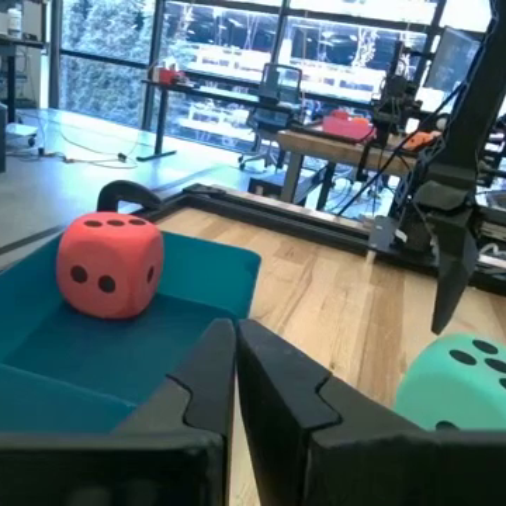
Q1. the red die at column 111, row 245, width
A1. 100 mm.

